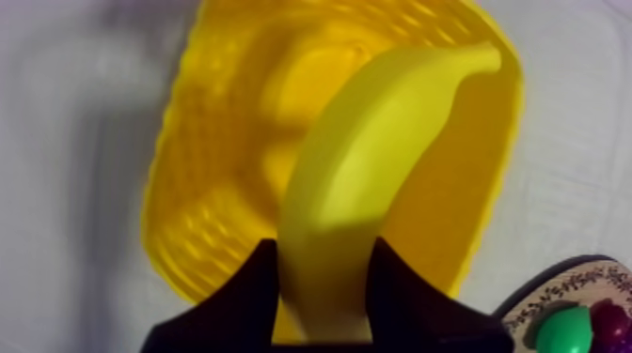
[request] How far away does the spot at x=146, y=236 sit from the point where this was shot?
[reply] 18.2 cm
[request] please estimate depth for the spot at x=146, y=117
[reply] 27.8 cm
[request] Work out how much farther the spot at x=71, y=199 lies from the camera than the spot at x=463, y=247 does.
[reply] 8.5 cm
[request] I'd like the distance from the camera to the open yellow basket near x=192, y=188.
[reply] 22.3 cm
